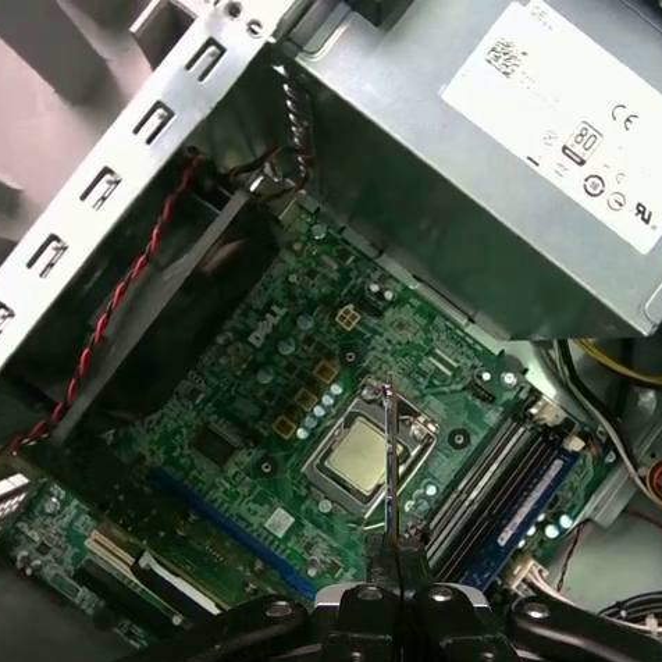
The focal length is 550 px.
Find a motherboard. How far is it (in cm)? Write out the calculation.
Location: (248, 483)
Edges: (196, 586), (472, 334)
Apparent size = sqrt((472 - 196)^2 + (586 - 334)^2) = 374 px
Physical size: about 18.4 cm
Distance = focal length * physical size / apparent size = 550 * 18.4 / 374 = 27.1 cm
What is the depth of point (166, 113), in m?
0.143
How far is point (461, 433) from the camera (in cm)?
30.3
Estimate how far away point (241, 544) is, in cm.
28.3
